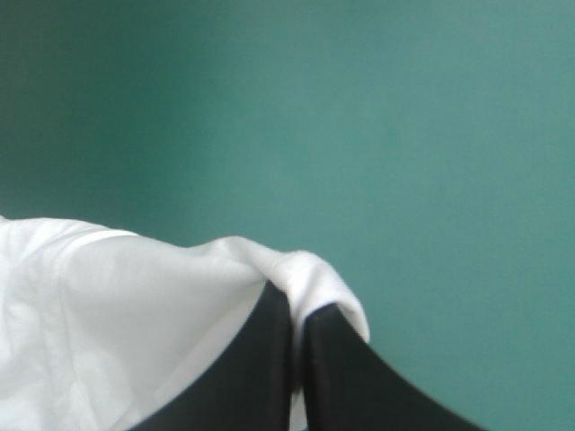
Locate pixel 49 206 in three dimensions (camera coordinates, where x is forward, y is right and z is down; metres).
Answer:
(0.245, -0.130, 0.007)

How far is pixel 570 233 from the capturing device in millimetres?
253

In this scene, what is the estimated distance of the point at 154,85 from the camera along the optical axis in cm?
26.6

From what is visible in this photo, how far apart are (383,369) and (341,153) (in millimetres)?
193

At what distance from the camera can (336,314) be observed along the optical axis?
0.10 meters

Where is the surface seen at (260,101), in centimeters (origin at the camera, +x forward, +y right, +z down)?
(26.7, -1.5, -5.7)

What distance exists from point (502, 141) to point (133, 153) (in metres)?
0.22

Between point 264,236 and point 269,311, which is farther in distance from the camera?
point 264,236

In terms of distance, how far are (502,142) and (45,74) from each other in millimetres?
274

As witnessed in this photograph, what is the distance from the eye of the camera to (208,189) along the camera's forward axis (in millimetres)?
252

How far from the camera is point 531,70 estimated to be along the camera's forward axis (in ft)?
0.92

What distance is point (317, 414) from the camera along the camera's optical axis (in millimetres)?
64

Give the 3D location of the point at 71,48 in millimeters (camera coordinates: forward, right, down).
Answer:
(270, -129, -88)

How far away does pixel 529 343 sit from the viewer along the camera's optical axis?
0.24m

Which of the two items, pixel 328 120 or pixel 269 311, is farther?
pixel 328 120

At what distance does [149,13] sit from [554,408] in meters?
0.32

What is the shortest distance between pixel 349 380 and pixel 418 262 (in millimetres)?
184

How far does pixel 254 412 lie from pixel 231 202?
0.627ft

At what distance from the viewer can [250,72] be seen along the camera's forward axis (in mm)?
272

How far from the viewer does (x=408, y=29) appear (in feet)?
0.93
